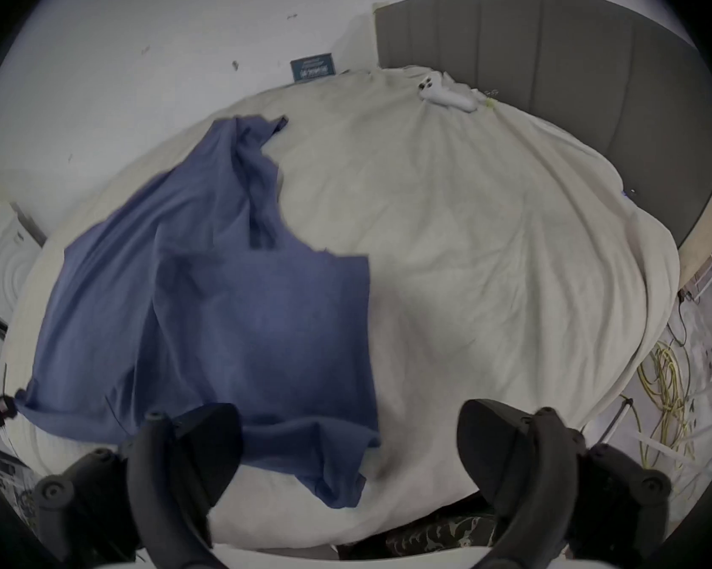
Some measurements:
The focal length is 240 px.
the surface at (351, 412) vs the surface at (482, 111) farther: surface at (482, 111)
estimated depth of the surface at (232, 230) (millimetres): 198
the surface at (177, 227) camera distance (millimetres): 230
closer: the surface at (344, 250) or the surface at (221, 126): surface at (344, 250)
